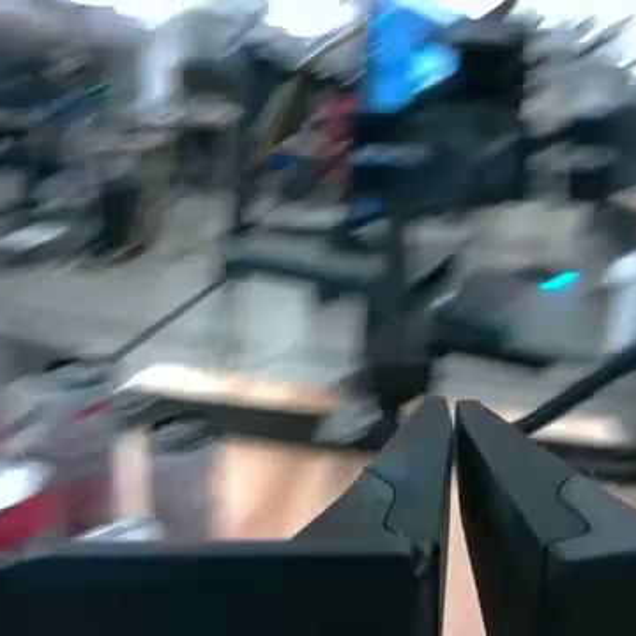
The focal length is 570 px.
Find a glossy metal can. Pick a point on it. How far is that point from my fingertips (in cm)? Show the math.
Where the fingertips would meet: at (453, 423), depth: about 11.0 cm
Glossy metal can: at (181, 435), depth: about 41.9 cm
Ahead = object depth - fingertip depth = 41.9 - 11.0 = 30.9 cm
Right of the fingertips: about -17.1 cm
Down from the fingertips: about 6.3 cm
Distance = sqrt(ahead^2 + right^2 + down^2) = sqrt(30.9^2 + (-17.1)^2 + 6.3^2) = 35.9 cm
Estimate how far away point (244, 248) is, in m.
1.180
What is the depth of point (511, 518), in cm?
6.9
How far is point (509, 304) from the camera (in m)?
1.163
